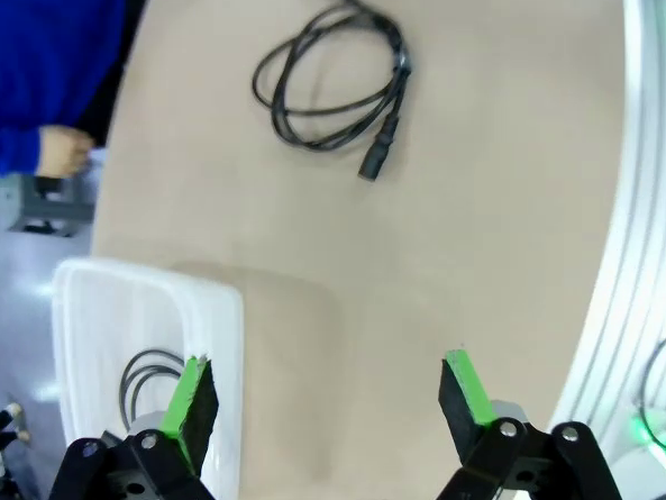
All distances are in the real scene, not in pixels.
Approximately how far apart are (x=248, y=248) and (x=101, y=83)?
0.503 m

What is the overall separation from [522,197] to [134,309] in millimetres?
456

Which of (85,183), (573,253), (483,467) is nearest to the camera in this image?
(483,467)

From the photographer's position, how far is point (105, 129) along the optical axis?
71.3 centimetres

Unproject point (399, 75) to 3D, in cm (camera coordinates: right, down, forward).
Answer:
(6.0, -15.8, 34.4)

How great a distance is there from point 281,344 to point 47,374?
2397 mm

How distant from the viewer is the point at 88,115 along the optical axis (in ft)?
2.126

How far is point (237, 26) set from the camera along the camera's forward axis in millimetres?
419

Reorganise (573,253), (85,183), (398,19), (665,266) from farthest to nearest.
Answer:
(85,183)
(665,266)
(398,19)
(573,253)

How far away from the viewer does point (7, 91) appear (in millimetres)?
454

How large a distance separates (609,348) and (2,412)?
3321 millimetres

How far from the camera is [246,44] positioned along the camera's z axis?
415 mm

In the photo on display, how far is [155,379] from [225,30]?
0.437 meters

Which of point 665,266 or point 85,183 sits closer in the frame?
point 665,266

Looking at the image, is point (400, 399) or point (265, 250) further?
point (265, 250)

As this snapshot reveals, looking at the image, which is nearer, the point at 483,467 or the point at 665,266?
the point at 483,467

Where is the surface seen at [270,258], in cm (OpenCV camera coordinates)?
(-6.4, 0.9, 41.4)

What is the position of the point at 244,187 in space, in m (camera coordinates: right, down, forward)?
(-0.094, -0.067, 0.421)

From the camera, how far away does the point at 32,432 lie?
6.983 feet

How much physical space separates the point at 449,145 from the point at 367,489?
0.363 meters

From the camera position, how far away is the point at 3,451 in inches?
94.49

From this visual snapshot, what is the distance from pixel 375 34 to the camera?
367mm

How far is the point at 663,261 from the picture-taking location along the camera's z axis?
1.314 ft
